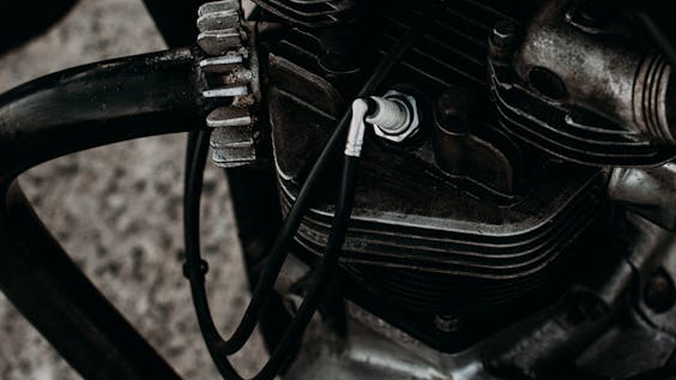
Guess the length of the chrome finned clamp at x=229, y=82. Reply in plain English.
Answer: Lengthwise, the chrome finned clamp at x=229, y=82 comes in at around 0.069m.
What's the depth to the chrome finned clamp at x=229, y=82? Reply in plain English.
Answer: From the viewpoint of this photo, the chrome finned clamp at x=229, y=82 is 0.882m away.
